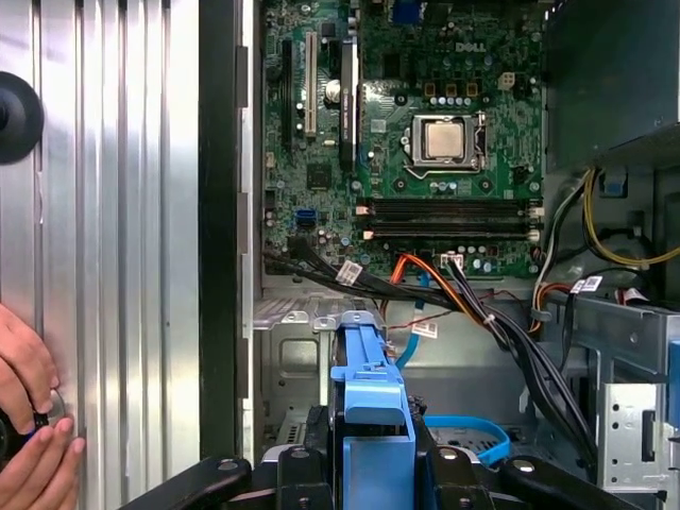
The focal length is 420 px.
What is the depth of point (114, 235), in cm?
38.9
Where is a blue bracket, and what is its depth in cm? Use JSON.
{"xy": [378, 464], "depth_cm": 12.1}
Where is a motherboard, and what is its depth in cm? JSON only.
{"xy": [405, 105], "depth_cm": 36.7}
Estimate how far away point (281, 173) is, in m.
0.368
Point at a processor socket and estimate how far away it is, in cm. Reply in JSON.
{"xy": [442, 143], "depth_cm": 36.3}
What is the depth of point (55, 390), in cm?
38.8
